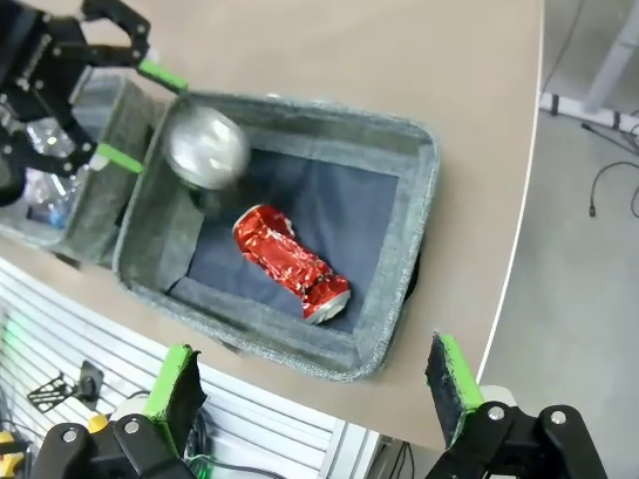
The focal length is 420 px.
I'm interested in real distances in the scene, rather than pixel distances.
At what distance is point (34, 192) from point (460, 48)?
23.16 inches

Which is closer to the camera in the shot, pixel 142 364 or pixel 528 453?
pixel 528 453

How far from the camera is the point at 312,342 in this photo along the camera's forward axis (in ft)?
1.33

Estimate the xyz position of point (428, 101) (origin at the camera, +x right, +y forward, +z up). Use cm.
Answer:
(11.5, 42.3, 14.5)

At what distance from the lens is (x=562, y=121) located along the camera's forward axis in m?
1.15

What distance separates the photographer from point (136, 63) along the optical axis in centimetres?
26.2

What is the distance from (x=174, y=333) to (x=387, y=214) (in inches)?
10.83

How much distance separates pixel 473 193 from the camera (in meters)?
0.40

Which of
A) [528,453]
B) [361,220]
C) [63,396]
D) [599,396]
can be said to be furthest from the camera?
[599,396]

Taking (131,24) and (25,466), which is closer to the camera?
(131,24)

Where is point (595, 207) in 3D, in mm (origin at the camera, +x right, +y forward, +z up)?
(824, 1089, 93)

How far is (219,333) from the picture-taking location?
35.1cm

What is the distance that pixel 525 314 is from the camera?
1107mm

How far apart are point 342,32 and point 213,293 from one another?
338 mm

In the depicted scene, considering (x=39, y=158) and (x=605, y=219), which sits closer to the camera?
(x=39, y=158)

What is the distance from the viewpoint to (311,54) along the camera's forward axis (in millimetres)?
475

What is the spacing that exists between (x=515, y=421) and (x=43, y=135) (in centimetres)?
67.3

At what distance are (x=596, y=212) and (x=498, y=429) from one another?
1.27 metres

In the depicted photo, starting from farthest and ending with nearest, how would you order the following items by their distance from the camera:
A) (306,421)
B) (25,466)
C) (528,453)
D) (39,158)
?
1. (25,466)
2. (306,421)
3. (39,158)
4. (528,453)

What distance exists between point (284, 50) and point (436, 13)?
19.0 cm

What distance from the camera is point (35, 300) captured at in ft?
2.41

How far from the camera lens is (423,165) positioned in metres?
0.35

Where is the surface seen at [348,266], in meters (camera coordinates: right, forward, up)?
(0.029, 0.415, -0.026)
